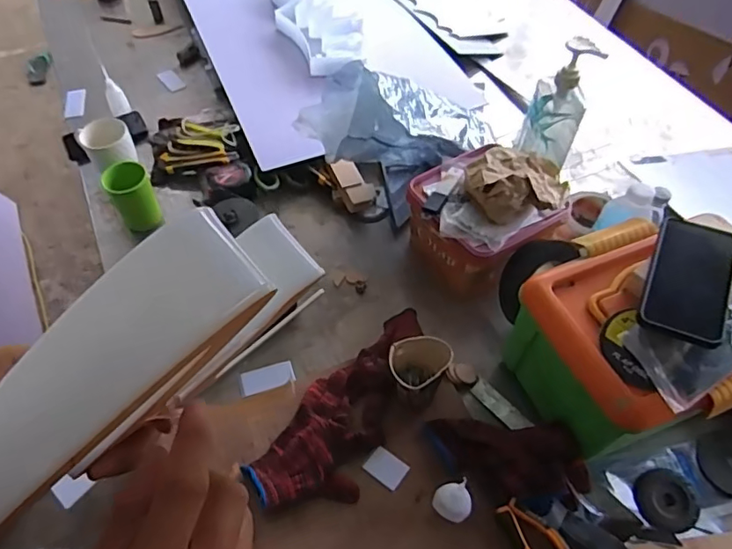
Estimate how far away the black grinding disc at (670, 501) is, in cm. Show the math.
Edges: (646, 471), (685, 532)
True size: about 9.2 cm
Apparent size = sqrt((685 - 646)^2 + (532 - 471)^2) = 72 px
Focal length: about 530 px
Depth = focal length * true size / apparent size = 530 * 9.2 / 72 = 67.7 cm
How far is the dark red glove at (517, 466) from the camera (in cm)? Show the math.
Edges: (427, 424), (586, 486)
True size: about 21.8 cm
Apparent size = sqrt((586 - 427)^2 + (486 - 424)^2) = 171 px
Depth = focal length * true size / apparent size = 530 * 21.8 / 171 = 67.6 cm
